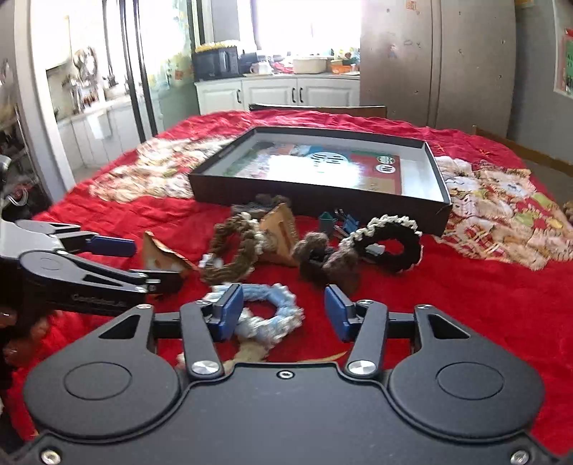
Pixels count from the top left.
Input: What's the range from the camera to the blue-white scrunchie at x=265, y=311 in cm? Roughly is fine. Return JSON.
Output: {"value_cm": 20}
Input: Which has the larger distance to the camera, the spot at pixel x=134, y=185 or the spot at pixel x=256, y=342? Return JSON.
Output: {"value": "spot at pixel x=134, y=185"}
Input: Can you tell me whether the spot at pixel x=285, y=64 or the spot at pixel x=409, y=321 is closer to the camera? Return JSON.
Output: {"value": "spot at pixel x=409, y=321"}
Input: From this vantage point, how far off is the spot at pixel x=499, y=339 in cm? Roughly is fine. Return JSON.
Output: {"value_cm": 15}
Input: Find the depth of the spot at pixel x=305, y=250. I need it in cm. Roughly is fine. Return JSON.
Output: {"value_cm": 21}
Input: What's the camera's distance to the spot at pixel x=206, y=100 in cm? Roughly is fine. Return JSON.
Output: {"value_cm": 202}
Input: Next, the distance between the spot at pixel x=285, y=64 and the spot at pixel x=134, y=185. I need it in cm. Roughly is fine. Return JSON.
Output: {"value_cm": 190}
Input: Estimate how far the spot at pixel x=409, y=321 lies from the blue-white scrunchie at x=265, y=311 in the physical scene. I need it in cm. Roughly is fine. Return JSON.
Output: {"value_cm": 14}
